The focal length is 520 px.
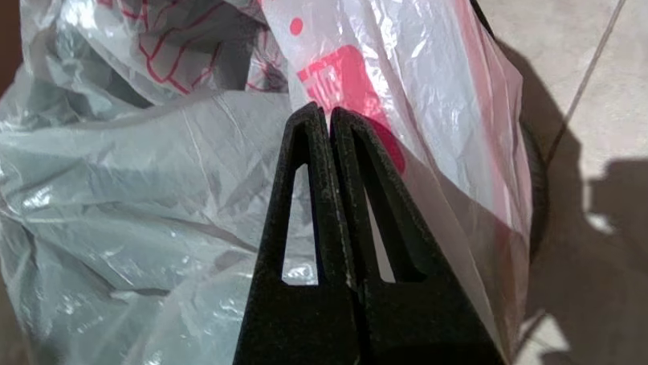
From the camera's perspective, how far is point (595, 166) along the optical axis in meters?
0.373

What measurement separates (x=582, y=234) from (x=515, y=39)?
151 mm

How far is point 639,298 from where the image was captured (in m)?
0.358

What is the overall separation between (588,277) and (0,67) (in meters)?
0.678

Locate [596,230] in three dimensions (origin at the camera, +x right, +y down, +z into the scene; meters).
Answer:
(0.186, 0.032, 0.371)

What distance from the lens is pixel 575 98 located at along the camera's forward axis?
0.380 m

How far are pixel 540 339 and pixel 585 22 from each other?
9.01 inches

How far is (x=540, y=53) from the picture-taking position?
393 millimetres

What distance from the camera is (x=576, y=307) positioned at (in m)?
0.376

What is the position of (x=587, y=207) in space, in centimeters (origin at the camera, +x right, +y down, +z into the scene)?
(18.2, 1.7, 37.4)

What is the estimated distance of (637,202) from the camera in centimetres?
36.0

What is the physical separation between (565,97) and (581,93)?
1.1 cm

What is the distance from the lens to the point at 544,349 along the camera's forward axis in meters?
0.385

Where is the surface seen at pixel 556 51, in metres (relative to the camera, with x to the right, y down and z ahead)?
(0.170, -0.097, 0.387)

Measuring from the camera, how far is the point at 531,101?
1.297 feet

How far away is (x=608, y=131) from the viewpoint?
0.369 metres
